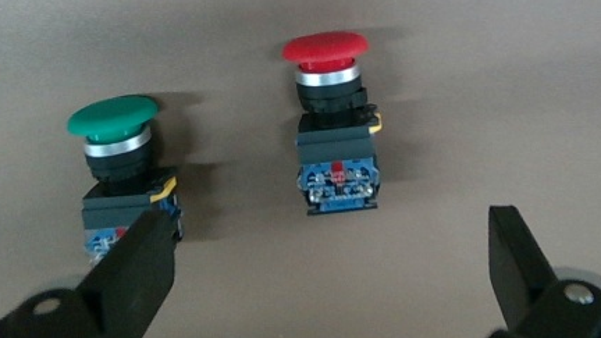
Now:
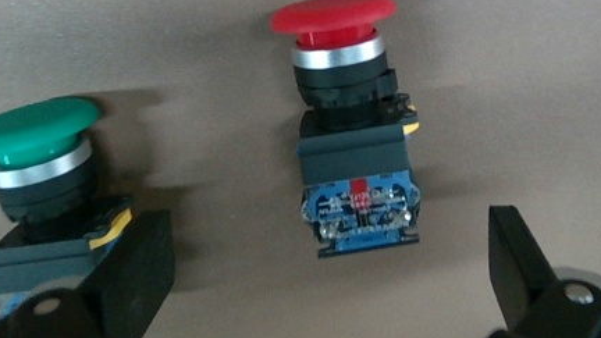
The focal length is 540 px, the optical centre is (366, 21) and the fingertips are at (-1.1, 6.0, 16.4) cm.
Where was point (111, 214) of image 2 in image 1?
[164, 179]
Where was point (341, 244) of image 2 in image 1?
[323, 206]
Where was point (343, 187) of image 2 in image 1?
[326, 167]
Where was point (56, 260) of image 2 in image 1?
[125, 208]
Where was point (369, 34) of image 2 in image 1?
[349, 63]
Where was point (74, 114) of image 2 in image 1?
[141, 109]
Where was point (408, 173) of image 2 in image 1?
[372, 159]
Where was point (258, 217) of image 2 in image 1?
[266, 186]
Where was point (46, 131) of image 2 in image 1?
[122, 120]
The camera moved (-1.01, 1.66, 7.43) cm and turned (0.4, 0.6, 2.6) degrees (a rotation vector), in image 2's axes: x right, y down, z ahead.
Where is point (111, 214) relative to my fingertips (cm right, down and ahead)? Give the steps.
In image 1: (164, 179)
Lens distortion: small
Corrected for the turn = (164, 179) rotated by (-0.4, -0.6, -2.6) degrees = (165, 193)
Parallax in x = 165 - 111 = 54 px
Pixels from centre = 165 - 366 = -201 px
Depth = (focal length * move right - pixels from centre * move ahead) / parallax = (540 * (-1.01) - (-201) * 7.43) / 54 = (-545.4 - (-1493.43)) / 54 = 948.03 / 54 = 17.6 cm
Right of the camera = (x - centre x) * depth / focal length = (111 - 366) * 17.6 / 540 = -8.3 cm
Down from the camera = (y - centre y) * depth / focal length = (214 - 21) * 17.6 / 540 = 6.3 cm
Offset = (right, down, depth) - fingertips = (-8.3, 6.3, 17.6) - (-1.1, 6.0, 16.4) = (-7.2, 0.3, 1.2) cm
Between the fingers? no
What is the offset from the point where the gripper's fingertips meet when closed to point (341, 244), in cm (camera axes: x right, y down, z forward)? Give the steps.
In image 1: (323, 206)
Lens distortion: small
Corrected for the turn = (323, 206) rotated by (-0.4, -0.6, -2.6) degrees = (326, 212)
Parallax in y = 212 - 244 = -32 px
Pixels from centre = 212 - 21 = 191 px
Depth = (focal length * move down - pixels from centre * move ahead) / parallax = (540 * 1.66 - 191 * 7.43) / (-32) = (896.4 - 1419.13) / (-32) = -522.73 / (-32) = 16.3 cm
Right of the camera = (x - centre x) * depth / focal length = (341 - 366) * 16.3 / 540 = -0.8 cm
Down from the camera = (y - centre y) * depth / focal length = (244 - 21) * 16.3 / 540 = 6.7 cm
Offset = (right, down, depth) - fingertips = (-0.8, 6.7, 16.3) - (-1.1, 6.0, 16.4) = (0.3, 0.7, -0.1) cm
Between the fingers? yes
